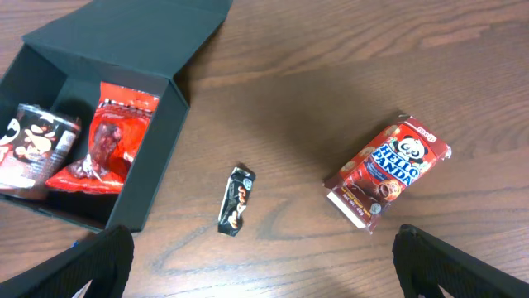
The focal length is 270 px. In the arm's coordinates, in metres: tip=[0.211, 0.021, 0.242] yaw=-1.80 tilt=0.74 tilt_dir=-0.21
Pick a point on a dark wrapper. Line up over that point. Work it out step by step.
Dark wrapper: at (241, 179)
Where the gripper would land: (266, 237)
Gap right in the picture ≈ -0.031 m
Gap up in the picture ≈ 0.070 m
Picture right, in the arm's axes = (cos(yaw), sin(yaw)) = (cos(-1.80), sin(-1.80)) = (-0.227, -0.974)
Picture up, in the arm's axes = (-sin(yaw), cos(yaw)) = (0.974, -0.227)
Move = gap right · picture right + gap up · picture up = -0.031 · (-0.227, -0.974) + 0.070 · (0.974, -0.227) = (0.075, 0.014) m
Goal = tip + move = (0.211, 0.021) + (0.075, 0.014) = (0.286, 0.035) m
Distance to move = √(0.075² + 0.014²) = 0.076 m
Lined up already (within 0.02 m)? 0.076 ≥ 0.02, so no
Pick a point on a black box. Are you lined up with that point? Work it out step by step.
Black box: at (121, 42)
Where the gripper would land: (266, 237)
Gap right in the picture ≈ -0.181 m
Gap up in the picture ≈ 0.232 m
Picture right, in the arm's axes = (cos(yaw), sin(yaw)) = (cos(-1.80), sin(-1.80)) = (-0.227, -0.974)
Picture up, in the arm's axes = (-sin(yaw), cos(yaw)) = (0.974, -0.227)
Move = gap right · picture right + gap up · picture up = -0.181 · (-0.227, -0.974) + 0.232 · (0.974, -0.227) = (0.267, 0.124) m
Goal = tip + move = (0.211, 0.021) + (0.267, 0.124) = (0.478, 0.145) m
Distance to move = √(0.267² + 0.124²) = 0.294 m
Lined up (within 0.02 m)? 0.294 ≥ 0.02, so no
